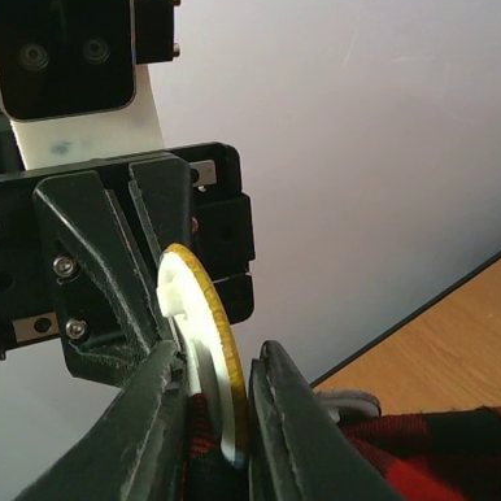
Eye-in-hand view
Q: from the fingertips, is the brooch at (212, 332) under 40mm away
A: yes
